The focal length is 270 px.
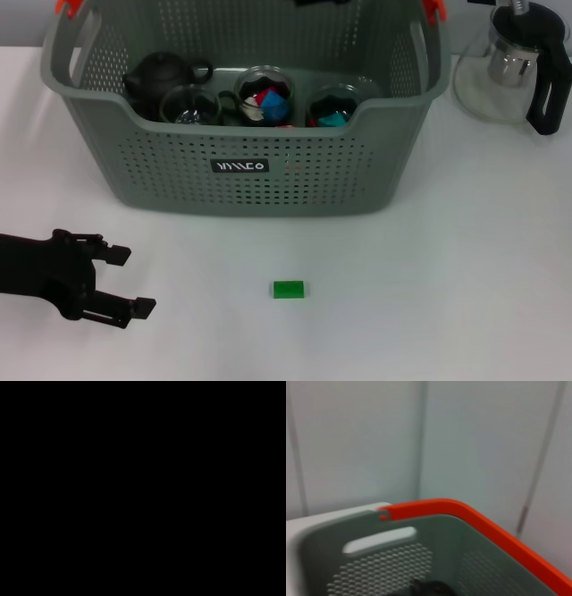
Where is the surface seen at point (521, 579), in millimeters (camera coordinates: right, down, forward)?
(113, 113, 345)

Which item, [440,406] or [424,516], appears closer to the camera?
[424,516]

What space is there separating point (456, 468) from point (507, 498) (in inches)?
6.93

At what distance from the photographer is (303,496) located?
2.161 ft

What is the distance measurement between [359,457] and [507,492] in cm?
40.4

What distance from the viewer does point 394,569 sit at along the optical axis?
42.3cm

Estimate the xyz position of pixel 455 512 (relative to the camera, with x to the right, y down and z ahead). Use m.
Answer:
(0.038, 0.035, 0.419)

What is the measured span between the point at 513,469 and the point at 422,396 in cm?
38.4

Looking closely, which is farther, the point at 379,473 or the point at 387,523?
the point at 379,473

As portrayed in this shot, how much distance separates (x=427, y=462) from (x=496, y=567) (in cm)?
39.5

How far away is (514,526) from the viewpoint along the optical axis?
433 millimetres

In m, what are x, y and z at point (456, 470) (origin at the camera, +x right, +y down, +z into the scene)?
(0.054, -0.042, 0.587)

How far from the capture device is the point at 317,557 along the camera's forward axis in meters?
0.335

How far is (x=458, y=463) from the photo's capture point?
22.76 inches

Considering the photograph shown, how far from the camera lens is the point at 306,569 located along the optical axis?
315 millimetres

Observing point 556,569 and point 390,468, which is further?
point 390,468

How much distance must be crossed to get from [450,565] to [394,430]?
394 millimetres

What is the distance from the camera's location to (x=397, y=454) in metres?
0.736

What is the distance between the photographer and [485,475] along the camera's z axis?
1.586 feet

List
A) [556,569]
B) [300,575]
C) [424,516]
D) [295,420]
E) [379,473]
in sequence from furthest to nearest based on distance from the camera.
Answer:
[379,473] > [295,420] > [424,516] > [556,569] > [300,575]

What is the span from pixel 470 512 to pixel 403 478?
0.407 m

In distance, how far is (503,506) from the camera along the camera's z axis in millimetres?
447

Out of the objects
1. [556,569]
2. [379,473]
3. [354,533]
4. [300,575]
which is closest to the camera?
[300,575]
